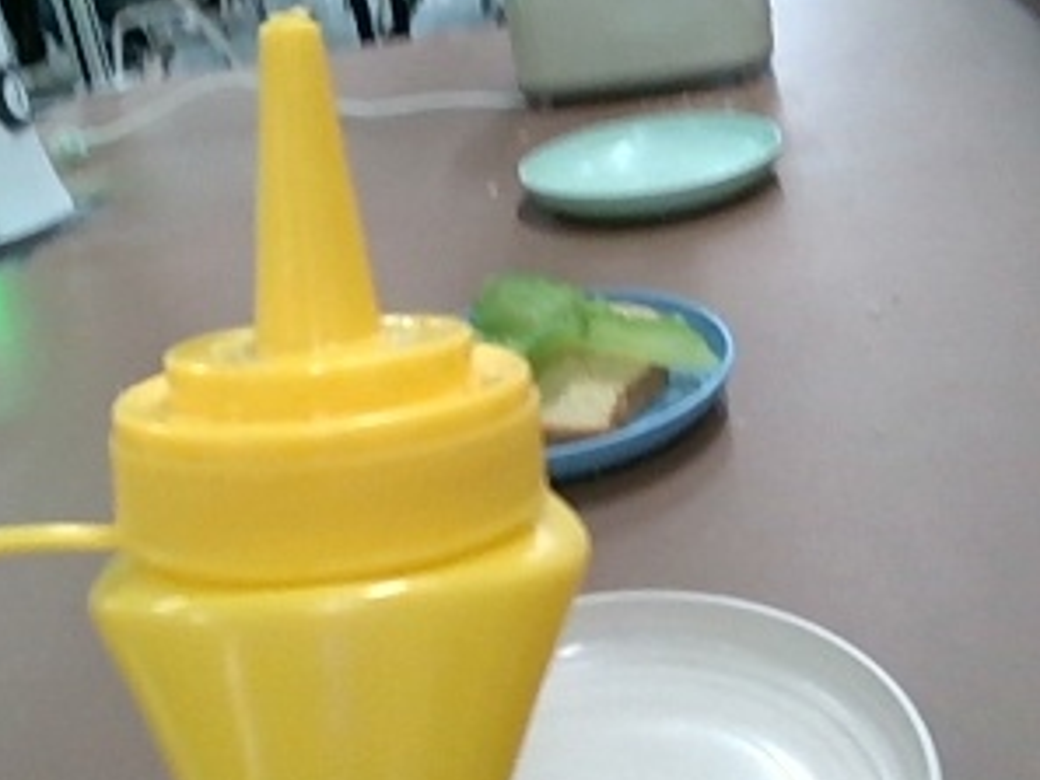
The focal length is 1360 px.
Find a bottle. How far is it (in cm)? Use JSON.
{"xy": [337, 585], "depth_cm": 10.7}
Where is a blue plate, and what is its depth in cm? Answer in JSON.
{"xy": [688, 393], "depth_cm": 66.8}
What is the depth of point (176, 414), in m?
0.113
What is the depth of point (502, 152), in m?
1.198
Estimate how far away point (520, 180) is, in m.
1.111
